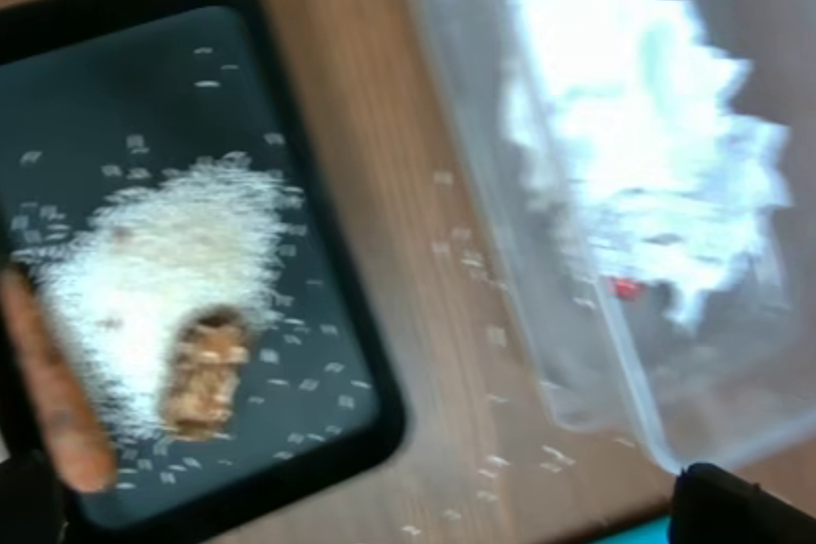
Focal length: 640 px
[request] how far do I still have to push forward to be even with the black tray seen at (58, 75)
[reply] Around 269 millimeters forward.
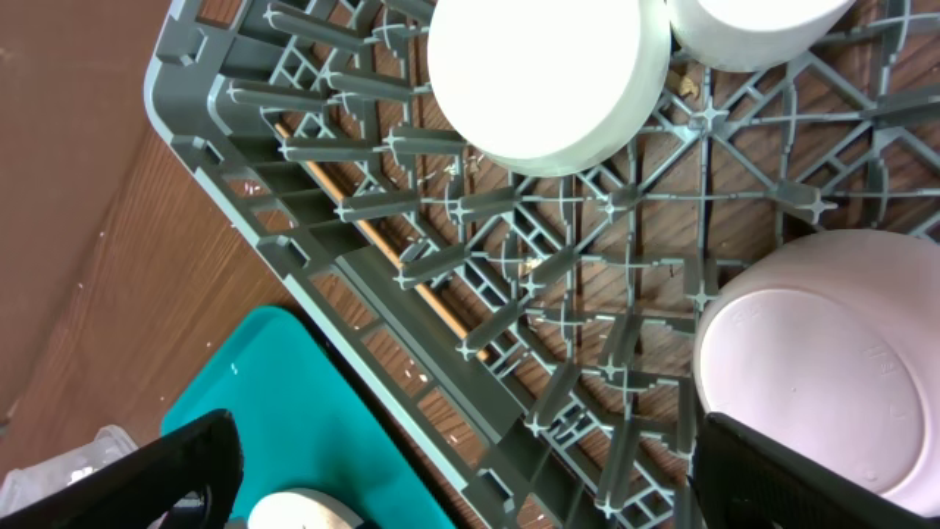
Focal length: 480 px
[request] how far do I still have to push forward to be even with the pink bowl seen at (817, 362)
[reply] Around 75 millimeters forward.
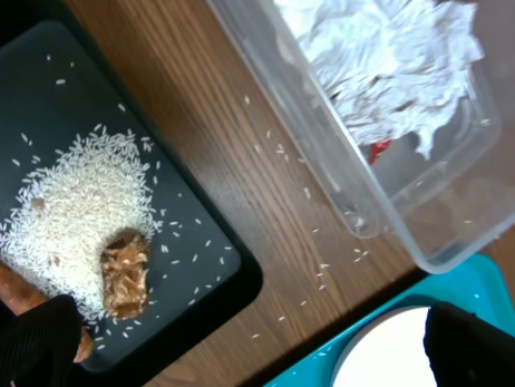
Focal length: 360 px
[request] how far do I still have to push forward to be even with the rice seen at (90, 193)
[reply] Around 178 millimeters forward.
